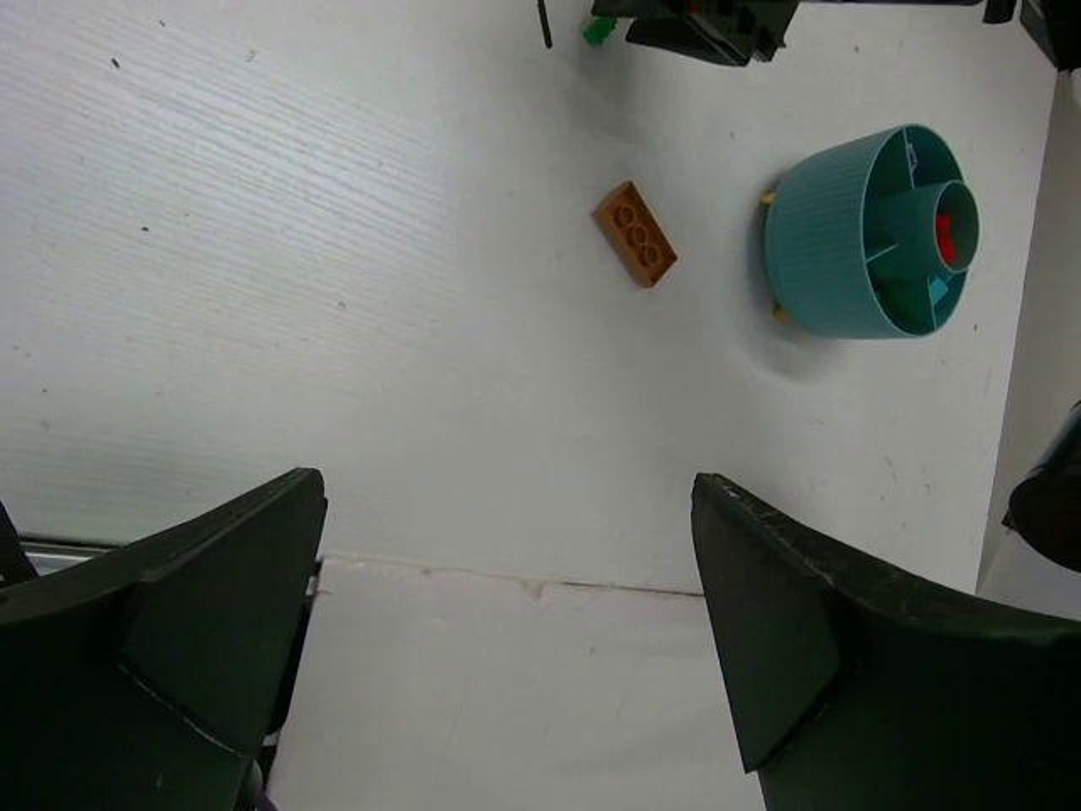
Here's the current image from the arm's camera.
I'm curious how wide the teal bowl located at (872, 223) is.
It's about 14.3 cm across.
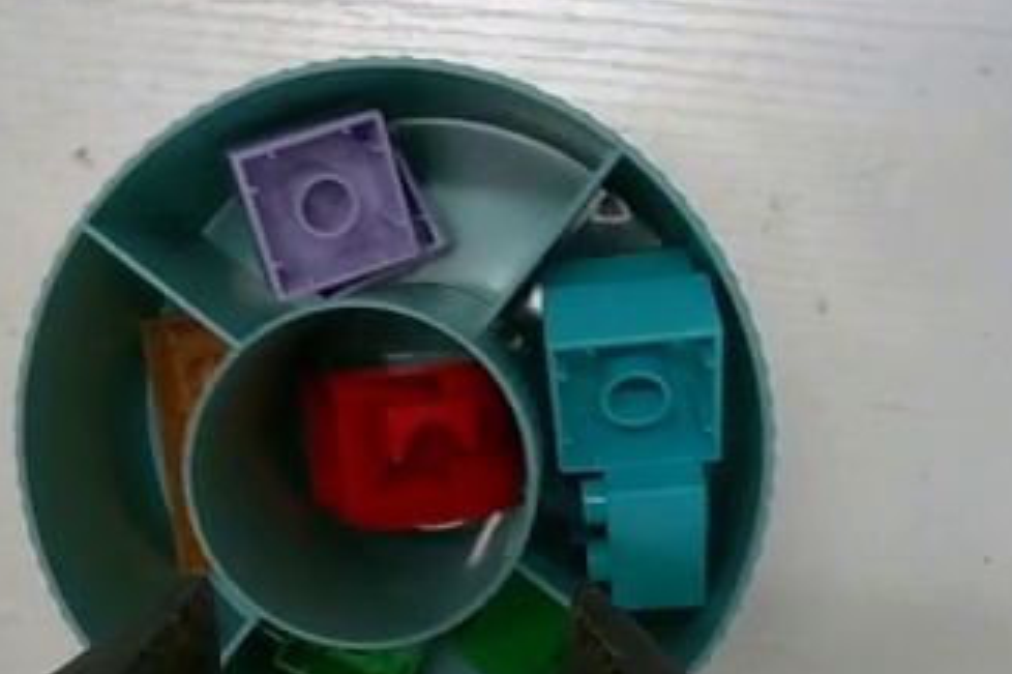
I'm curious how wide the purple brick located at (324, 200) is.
It's about 3.2 cm across.
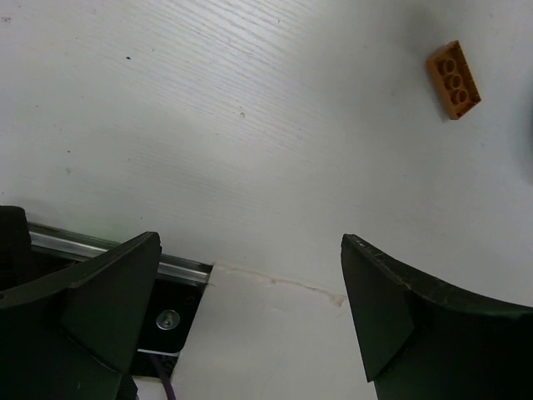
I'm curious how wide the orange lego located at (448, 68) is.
It's about 3.7 cm across.
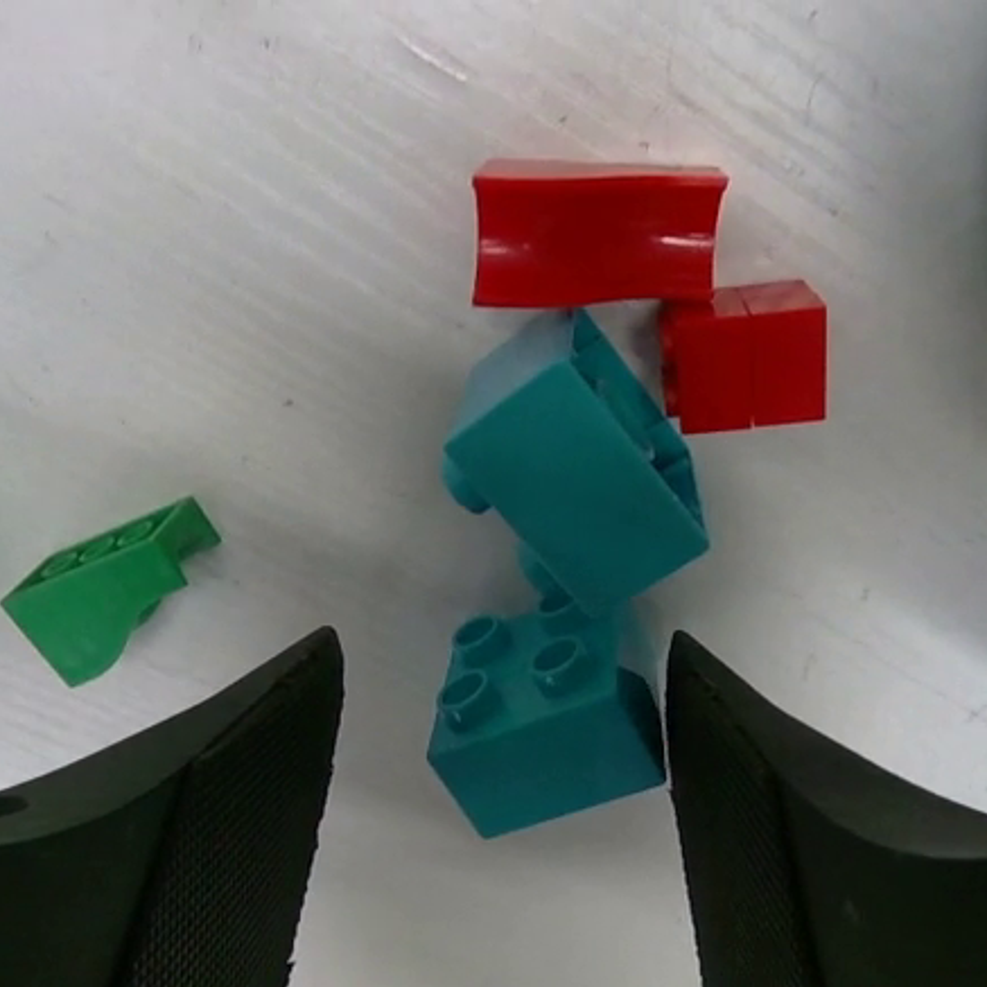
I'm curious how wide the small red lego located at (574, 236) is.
It's about 1.7 cm across.
